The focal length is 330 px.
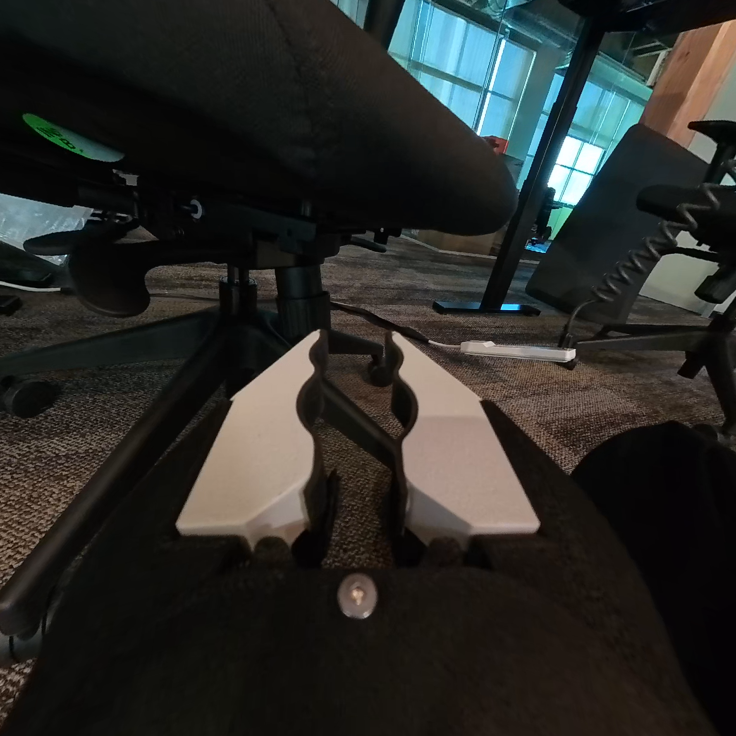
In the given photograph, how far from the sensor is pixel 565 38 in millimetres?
4425

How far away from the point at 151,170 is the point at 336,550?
1.423 feet

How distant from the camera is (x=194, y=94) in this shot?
12.5 centimetres

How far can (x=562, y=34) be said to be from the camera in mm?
4332

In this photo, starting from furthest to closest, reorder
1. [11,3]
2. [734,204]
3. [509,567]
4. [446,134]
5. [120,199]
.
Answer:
[734,204]
[120,199]
[446,134]
[11,3]
[509,567]

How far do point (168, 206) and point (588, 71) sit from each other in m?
1.430

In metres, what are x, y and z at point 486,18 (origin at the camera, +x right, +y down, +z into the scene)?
(1.567, -4.655, 4.487)

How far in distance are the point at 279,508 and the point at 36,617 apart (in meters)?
0.346

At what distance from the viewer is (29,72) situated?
0.477 ft

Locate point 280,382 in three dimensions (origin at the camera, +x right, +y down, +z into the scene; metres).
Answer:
(-0.027, 0.005, 0.101)

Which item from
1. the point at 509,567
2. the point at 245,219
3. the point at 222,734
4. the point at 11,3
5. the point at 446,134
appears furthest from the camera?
the point at 245,219

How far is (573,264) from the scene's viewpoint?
168.6cm

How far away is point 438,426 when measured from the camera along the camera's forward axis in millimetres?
87

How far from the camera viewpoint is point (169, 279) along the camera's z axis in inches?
45.79

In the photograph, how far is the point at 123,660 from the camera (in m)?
0.043

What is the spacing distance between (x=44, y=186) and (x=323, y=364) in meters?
0.342

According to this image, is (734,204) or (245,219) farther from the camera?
(734,204)

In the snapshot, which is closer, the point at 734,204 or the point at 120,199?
the point at 120,199

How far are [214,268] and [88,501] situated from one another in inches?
49.98

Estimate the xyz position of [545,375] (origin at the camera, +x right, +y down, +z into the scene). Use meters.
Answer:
(0.533, 0.024, 1.014)

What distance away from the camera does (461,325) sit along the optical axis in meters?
1.285

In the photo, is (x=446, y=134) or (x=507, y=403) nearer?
(x=446, y=134)

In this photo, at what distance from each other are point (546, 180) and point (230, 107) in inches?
56.37
